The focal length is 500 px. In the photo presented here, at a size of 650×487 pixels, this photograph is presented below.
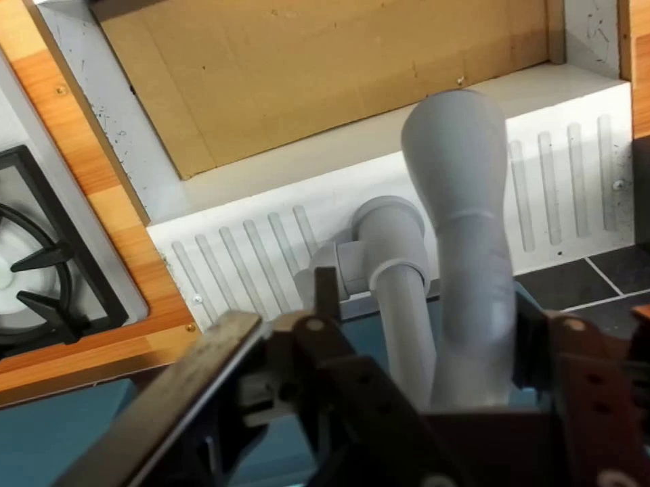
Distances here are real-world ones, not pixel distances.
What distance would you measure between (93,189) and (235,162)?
0.427 feet

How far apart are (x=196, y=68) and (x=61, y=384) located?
0.949 ft

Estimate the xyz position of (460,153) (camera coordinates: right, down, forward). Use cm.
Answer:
(4.3, -2.9, 15.7)

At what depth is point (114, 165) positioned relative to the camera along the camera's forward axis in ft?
1.110

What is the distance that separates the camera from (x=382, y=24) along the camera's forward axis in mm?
383

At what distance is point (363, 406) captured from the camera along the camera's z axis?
0.086 meters

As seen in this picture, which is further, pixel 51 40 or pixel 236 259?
pixel 236 259

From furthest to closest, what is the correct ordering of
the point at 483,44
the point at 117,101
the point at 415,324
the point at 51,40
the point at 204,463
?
1. the point at 483,44
2. the point at 117,101
3. the point at 51,40
4. the point at 415,324
5. the point at 204,463

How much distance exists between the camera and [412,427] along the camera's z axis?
80 mm

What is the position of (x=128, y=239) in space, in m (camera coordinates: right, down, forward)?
(-0.142, -0.003, 0.361)

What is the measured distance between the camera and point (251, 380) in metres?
0.103

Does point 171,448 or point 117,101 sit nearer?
point 171,448

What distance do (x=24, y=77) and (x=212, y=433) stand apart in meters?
0.296

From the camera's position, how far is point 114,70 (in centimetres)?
37.6

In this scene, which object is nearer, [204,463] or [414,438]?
[414,438]

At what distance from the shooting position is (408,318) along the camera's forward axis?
9.98 inches

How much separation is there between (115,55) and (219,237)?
0.166m

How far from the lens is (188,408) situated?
0.312 ft

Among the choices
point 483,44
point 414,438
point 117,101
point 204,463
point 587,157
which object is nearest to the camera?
point 414,438

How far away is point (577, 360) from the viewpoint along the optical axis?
0.340 feet

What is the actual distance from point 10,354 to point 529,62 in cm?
46.0

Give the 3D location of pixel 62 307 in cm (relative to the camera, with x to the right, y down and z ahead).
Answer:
(-18.4, 4.5, 34.9)

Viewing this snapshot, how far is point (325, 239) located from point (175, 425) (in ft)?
0.908
